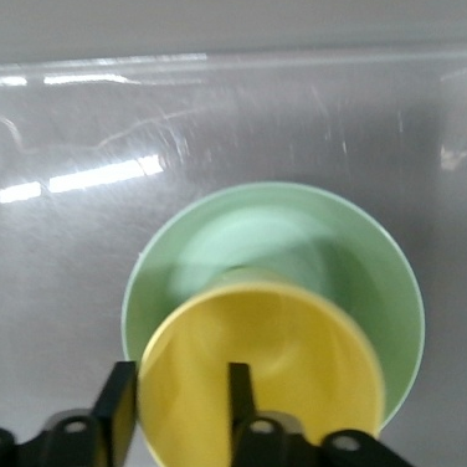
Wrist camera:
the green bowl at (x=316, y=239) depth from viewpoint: 0.231 metres
